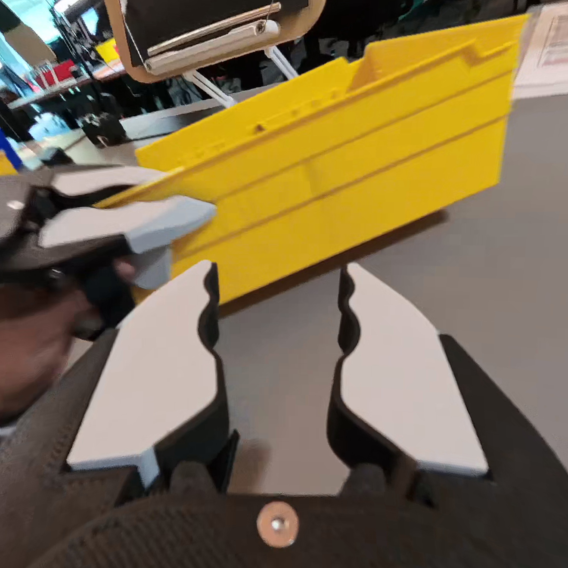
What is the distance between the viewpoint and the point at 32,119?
112.90 inches

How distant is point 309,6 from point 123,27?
0.965 ft

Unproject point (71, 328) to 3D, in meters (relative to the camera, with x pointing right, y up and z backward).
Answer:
(-0.132, -0.028, -0.213)

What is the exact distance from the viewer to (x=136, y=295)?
9.14 inches

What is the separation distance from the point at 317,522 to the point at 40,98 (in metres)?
3.27

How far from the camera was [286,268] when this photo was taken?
0.833 ft

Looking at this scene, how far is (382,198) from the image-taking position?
0.781 ft

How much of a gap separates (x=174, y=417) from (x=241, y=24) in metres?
0.50

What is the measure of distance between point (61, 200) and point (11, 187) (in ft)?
0.09

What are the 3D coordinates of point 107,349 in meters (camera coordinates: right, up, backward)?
(-0.044, -0.016, -0.085)

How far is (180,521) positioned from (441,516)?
39 millimetres

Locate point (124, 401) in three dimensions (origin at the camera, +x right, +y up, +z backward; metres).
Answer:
(-0.034, -0.025, -0.072)

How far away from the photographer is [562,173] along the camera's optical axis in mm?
286

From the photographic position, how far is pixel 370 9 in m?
1.97

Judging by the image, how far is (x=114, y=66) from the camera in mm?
2204

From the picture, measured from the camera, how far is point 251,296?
11.88 inches

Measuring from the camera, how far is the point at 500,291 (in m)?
0.23
